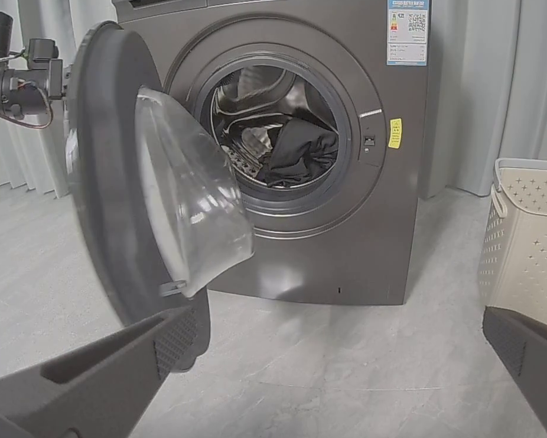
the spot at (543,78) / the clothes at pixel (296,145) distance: 938 mm
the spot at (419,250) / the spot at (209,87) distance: 771 mm
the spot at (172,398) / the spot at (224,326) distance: 221 mm
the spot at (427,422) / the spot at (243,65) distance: 760 mm
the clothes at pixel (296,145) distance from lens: 706 mm
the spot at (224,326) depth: 808 mm
